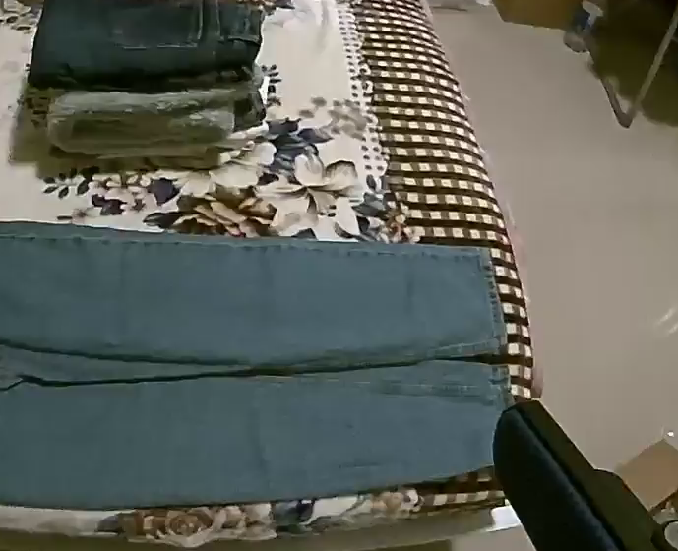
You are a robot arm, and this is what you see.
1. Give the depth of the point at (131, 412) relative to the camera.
That's 696 millimeters.
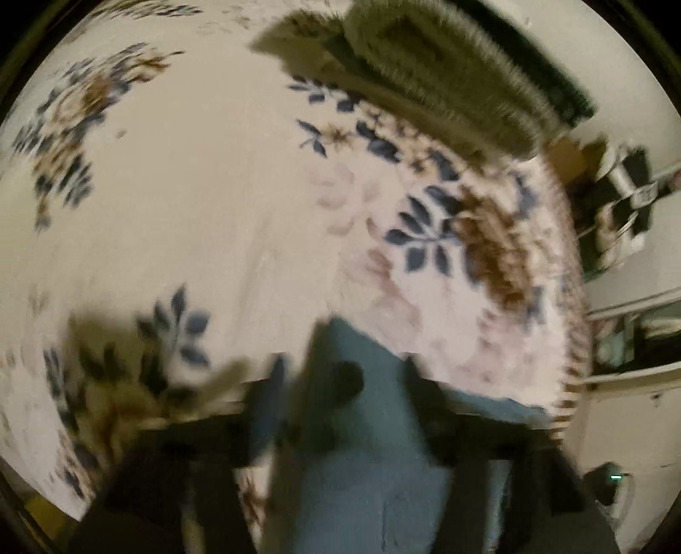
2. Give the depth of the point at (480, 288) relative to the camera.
That's 233 millimeters.
